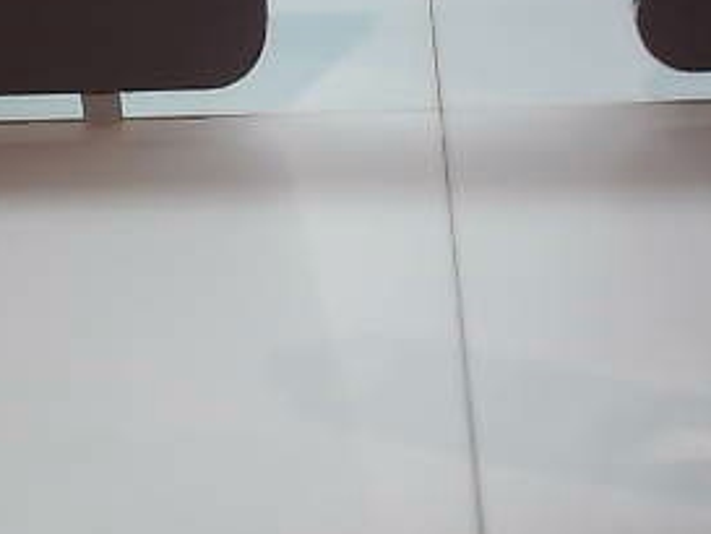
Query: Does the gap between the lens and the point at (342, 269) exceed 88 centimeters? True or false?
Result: false
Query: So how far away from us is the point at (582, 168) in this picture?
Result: 63.7 centimeters
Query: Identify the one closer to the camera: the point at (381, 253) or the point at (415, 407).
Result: the point at (415, 407)
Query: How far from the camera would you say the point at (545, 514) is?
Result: 40.1 centimeters
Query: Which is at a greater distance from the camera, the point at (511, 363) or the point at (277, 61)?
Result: the point at (277, 61)
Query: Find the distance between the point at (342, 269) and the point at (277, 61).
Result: 28.4 centimeters
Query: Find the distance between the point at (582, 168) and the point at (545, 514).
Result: 27.6 centimeters
